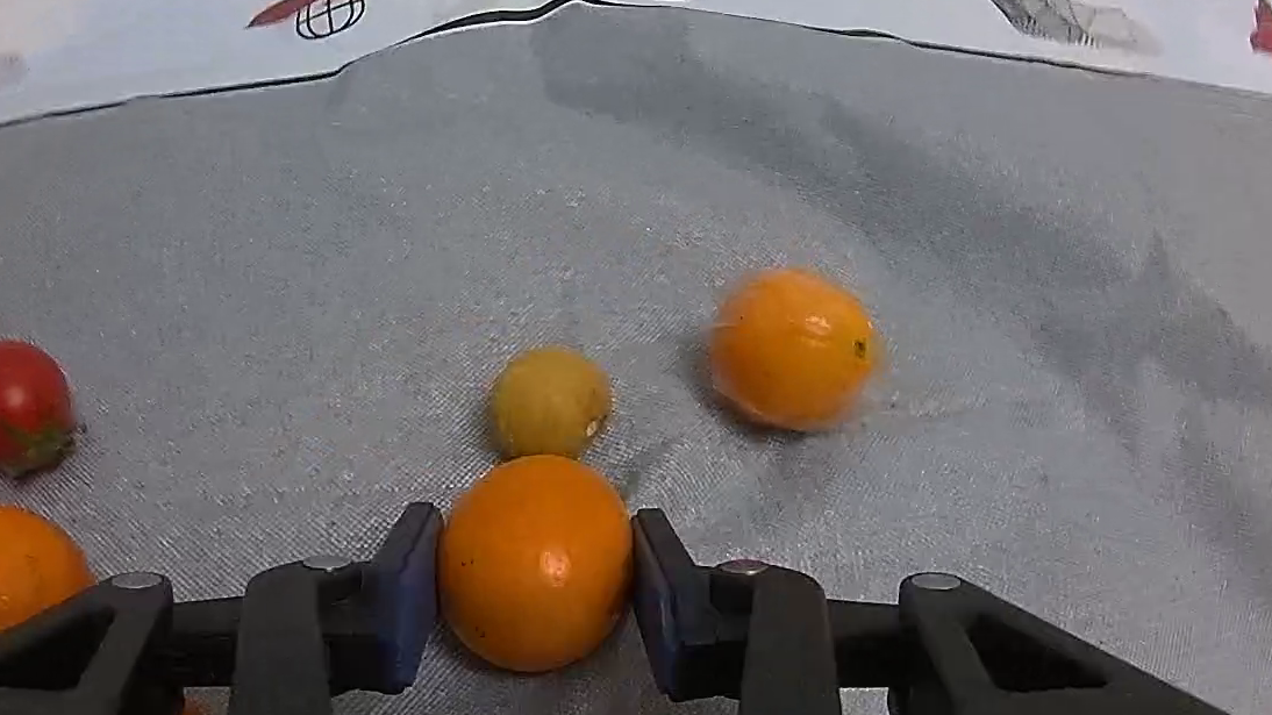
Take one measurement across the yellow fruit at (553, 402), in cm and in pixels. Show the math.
Physical span ≈ 2.7 cm
Opposite edges: (487, 402), (612, 402)
Span in pixels = 612 − 487 = 125 px
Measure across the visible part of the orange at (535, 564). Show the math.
Physical span ≈ 3.4 cm
Opposite edges: (535, 453), (535, 673)
Span in pixels = 673 − 453 = 220 px
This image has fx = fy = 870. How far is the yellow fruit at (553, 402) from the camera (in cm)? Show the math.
Distance = focal length × physical span ÷ span in pixels = 870 × 2.7 ÷ 125 = 18.8 cm
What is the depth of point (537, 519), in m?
0.124
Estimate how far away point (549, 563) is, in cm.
12.0
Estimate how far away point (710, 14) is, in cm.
32.0
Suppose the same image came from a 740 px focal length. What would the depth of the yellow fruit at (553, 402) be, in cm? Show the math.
Distance = focal length × physical span ÷ span in pixels = 740 × 2.7 ÷ 125 = 16.0 cm
